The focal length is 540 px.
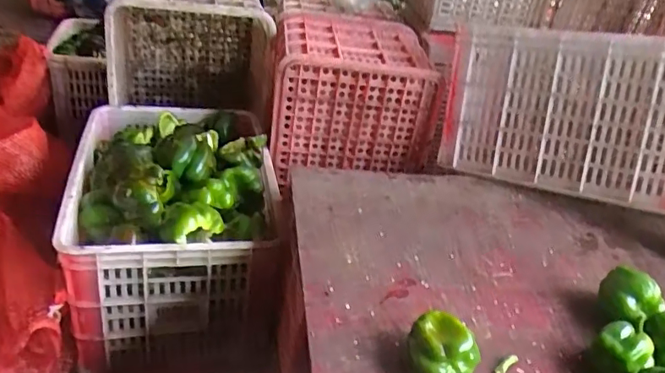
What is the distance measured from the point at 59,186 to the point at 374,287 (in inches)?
29.71

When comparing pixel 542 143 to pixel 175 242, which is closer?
pixel 175 242

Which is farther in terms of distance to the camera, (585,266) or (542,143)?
(542,143)

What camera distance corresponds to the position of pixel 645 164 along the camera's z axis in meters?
0.904

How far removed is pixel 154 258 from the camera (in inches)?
34.44

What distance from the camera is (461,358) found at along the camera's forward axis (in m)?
0.596

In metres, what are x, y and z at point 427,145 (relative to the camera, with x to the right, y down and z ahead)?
(0.218, -0.093, 1.215)

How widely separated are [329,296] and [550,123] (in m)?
0.559

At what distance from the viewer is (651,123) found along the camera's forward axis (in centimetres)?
89.3

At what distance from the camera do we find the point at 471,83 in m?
1.057

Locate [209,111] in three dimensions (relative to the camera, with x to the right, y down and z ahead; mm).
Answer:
(-301, -185, 1334)

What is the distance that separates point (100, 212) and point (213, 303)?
0.256 m

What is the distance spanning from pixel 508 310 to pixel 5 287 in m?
0.836

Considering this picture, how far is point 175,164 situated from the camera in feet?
3.522

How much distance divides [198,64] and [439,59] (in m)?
0.888

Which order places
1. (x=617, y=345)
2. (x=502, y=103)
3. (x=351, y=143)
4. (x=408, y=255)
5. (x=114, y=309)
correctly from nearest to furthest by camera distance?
(x=617, y=345) < (x=408, y=255) < (x=114, y=309) < (x=502, y=103) < (x=351, y=143)

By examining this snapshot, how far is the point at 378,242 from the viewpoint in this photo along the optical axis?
2.711 feet

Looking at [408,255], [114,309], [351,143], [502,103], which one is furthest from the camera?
[351,143]

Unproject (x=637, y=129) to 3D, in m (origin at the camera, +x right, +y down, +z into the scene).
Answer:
(0.526, -0.098, 0.905)

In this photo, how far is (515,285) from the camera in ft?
2.561

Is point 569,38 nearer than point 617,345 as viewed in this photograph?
No

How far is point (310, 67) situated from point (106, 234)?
50.9 centimetres

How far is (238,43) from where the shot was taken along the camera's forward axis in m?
1.634
